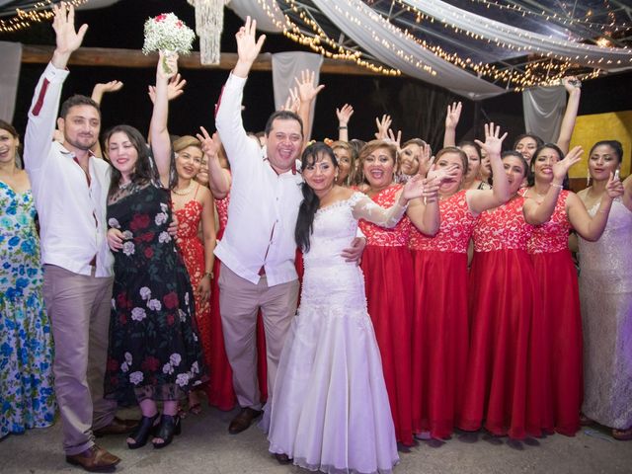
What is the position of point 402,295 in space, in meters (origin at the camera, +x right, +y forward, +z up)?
(0.50, 2.97, -0.34)

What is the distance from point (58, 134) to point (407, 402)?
3.02 meters

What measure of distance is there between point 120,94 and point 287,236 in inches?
266

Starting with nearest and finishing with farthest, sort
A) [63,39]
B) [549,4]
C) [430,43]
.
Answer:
1. [63,39]
2. [549,4]
3. [430,43]

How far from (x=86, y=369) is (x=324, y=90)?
766cm

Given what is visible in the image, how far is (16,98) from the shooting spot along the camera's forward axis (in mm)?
7219

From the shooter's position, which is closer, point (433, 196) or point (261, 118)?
point (433, 196)

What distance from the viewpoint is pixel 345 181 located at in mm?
3738

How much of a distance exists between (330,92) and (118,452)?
305 inches

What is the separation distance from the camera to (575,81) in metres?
4.00

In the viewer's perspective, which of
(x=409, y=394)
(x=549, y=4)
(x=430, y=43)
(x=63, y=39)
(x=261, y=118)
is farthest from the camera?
(x=261, y=118)

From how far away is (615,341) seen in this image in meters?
3.19

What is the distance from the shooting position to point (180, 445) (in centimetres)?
296

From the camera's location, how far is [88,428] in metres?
2.66

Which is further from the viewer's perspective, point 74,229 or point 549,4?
point 549,4

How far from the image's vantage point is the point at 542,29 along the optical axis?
581cm

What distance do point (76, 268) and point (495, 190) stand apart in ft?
7.30

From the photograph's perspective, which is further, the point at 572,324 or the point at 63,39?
the point at 572,324

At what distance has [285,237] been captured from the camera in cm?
287

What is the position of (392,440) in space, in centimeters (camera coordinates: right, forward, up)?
(38, 259, -103)

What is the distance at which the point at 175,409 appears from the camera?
2988 mm

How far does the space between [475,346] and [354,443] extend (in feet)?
3.36

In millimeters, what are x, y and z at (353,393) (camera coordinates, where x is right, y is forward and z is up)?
(178, 2486, -754)
